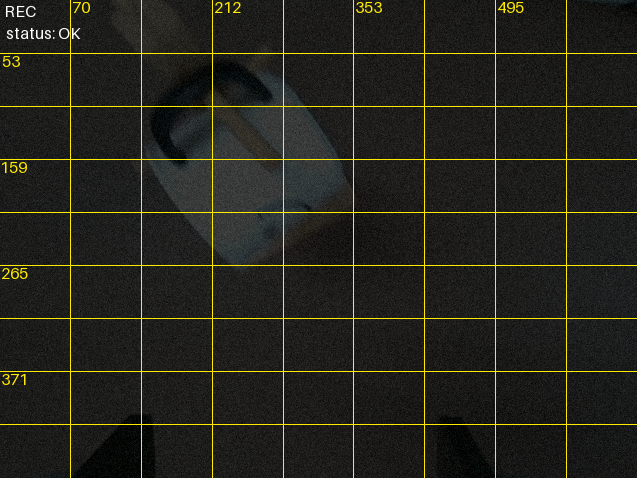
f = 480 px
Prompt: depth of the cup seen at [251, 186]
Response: About 0.270 metres

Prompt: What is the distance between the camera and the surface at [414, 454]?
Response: About 0.527 metres

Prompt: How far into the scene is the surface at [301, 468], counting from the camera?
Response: About 0.532 metres

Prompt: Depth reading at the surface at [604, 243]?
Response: About 0.540 metres

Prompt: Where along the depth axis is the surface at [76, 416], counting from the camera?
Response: About 0.551 metres

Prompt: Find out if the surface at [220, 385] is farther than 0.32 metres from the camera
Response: Yes

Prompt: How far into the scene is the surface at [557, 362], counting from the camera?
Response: About 0.529 metres

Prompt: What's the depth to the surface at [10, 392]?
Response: About 0.558 metres

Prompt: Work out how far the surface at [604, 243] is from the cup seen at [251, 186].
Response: About 0.453 metres

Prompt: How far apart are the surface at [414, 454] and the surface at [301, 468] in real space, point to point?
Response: About 0.128 metres

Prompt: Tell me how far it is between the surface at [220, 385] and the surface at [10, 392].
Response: About 0.249 metres

